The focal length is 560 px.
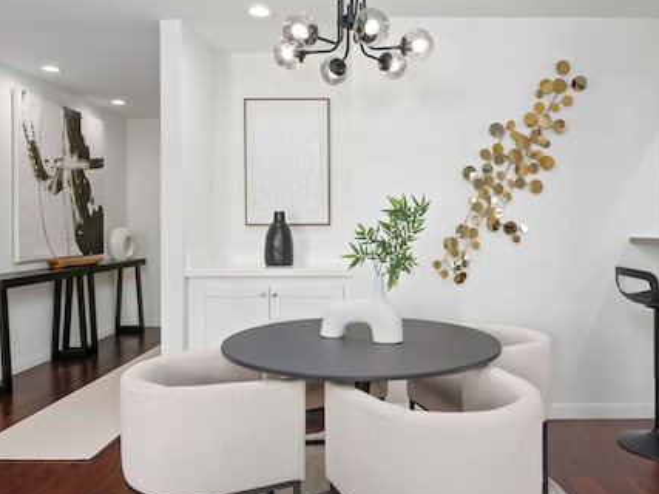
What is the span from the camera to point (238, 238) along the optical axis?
4.12 metres

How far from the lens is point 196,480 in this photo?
5.63ft

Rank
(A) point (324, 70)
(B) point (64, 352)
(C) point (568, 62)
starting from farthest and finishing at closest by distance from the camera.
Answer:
(B) point (64, 352) → (C) point (568, 62) → (A) point (324, 70)

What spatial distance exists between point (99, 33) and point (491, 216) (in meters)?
2.74

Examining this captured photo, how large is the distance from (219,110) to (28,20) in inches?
49.1

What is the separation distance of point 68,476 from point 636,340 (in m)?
3.19

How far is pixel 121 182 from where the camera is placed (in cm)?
630

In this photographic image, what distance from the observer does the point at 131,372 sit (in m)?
1.94

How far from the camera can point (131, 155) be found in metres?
6.47

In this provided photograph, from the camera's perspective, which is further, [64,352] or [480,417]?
[64,352]

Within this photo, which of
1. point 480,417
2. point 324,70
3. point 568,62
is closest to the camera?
point 480,417

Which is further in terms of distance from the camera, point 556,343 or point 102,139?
point 102,139

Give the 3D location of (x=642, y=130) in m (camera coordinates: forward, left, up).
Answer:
(3.24, -1.90, 0.71)

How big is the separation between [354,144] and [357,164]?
122 millimetres

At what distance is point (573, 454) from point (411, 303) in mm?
1192

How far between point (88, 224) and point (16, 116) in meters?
1.34

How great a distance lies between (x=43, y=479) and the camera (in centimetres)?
268

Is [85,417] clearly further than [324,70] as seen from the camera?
Yes

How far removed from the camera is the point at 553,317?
131 inches

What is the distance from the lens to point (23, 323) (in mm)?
4708

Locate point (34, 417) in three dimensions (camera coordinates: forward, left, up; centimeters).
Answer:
(353, 178, -103)

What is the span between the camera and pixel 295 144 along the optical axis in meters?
4.05

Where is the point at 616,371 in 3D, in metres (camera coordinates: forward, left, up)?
(3.32, -1.77, -0.76)
